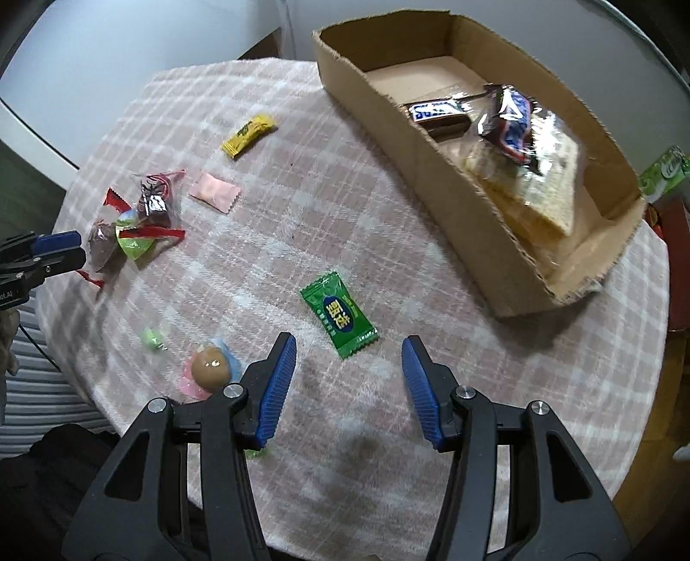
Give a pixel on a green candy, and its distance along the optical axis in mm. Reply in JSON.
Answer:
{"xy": [340, 319], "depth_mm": 150}

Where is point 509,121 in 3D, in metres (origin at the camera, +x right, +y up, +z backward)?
(0.090, 0.084, -0.109)

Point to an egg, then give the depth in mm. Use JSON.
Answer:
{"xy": [210, 367], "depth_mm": 136}

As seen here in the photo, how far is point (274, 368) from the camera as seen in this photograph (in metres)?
0.09

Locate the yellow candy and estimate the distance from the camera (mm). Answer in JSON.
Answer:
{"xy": [249, 134], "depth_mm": 187}

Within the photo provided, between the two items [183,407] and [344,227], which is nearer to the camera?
[183,407]

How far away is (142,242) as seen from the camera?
0.17 meters

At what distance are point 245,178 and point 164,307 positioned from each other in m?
0.12

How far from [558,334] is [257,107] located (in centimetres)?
31.5

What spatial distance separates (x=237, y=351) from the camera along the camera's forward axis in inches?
5.98

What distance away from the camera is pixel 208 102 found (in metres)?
0.22

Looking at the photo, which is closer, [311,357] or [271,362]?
[271,362]

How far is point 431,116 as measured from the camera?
0.16m

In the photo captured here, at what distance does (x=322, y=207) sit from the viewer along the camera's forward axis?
6.85 inches

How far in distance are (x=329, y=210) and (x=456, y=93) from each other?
16.8cm

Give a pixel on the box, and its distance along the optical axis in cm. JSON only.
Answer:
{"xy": [431, 143], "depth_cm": 10.9}

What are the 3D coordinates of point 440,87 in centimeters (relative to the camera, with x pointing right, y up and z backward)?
(8.8, 17.3, -19.2)

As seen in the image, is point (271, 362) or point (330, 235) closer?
point (271, 362)

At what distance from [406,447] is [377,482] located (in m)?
0.03

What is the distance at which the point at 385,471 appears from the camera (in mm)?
125

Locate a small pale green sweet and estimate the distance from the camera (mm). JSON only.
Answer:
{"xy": [152, 337], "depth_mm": 147}

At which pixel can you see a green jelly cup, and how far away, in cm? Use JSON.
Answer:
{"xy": [135, 246], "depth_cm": 16.3}

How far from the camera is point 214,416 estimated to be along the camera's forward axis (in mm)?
62
